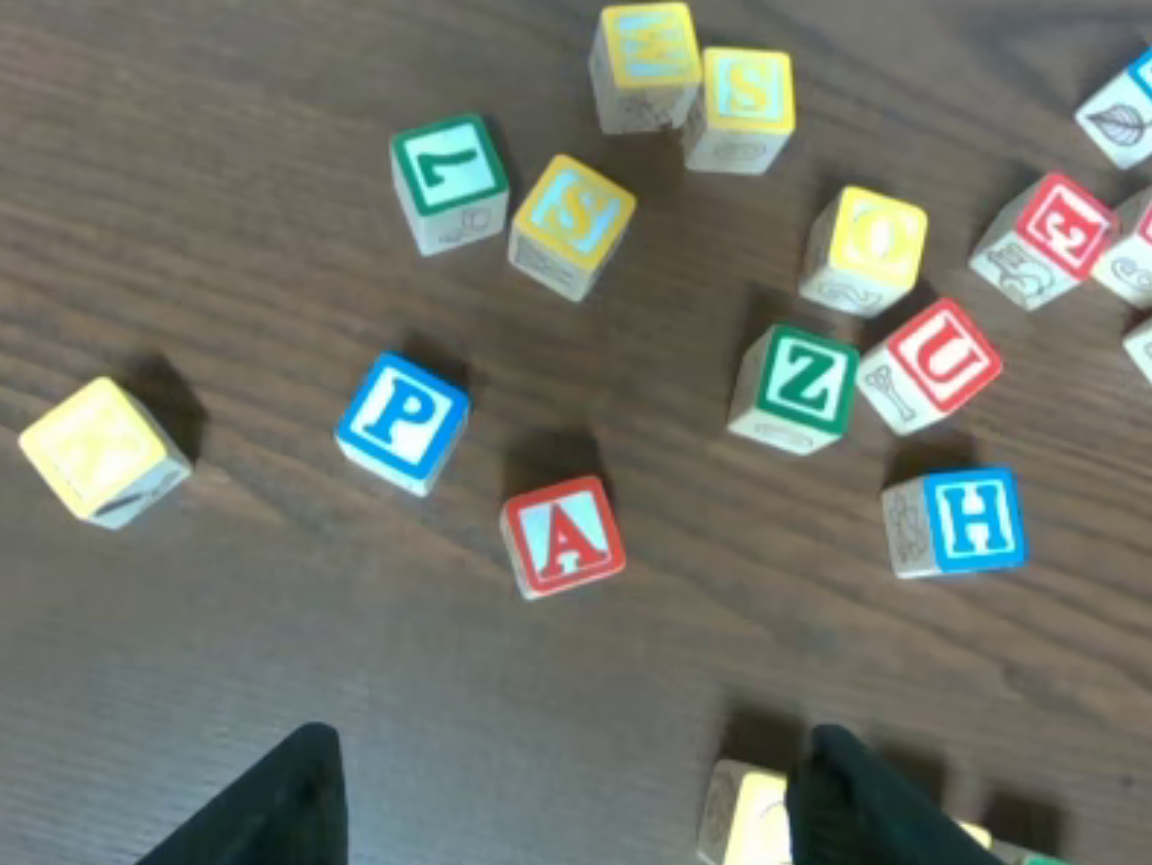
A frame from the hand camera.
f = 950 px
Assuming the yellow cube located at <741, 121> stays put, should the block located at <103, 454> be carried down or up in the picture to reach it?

up

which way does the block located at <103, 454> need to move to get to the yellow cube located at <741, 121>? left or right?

right

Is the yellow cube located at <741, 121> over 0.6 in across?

yes

